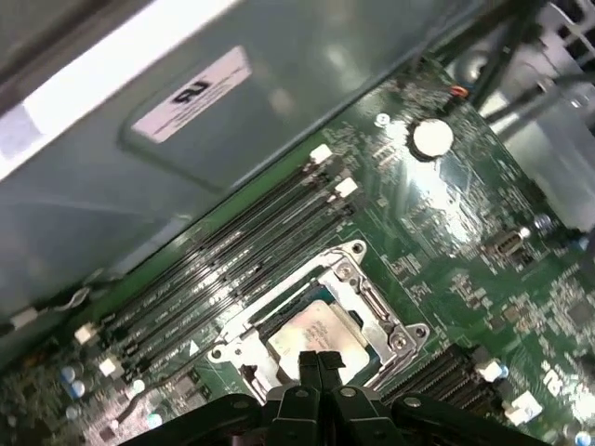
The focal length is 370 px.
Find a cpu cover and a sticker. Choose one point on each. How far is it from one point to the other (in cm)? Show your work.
Cpu cover: at (377, 311), depth ~ 19.1 cm
Sticker: at (191, 92), depth ~ 8.5 cm
Gap across the image ~ 10.1 cm
Depth gap = 19.1 - 8.5 = 10.6 cm
Total distance = sqrt(gap across the image**2 + depth gap**2) = sqrt(10.1**2 + 10.6**2) = 14.6 cm
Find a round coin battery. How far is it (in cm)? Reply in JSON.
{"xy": [432, 136], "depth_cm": 19.1}
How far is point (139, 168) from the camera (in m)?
0.103
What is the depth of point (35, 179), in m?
0.076
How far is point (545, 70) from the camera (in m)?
0.211
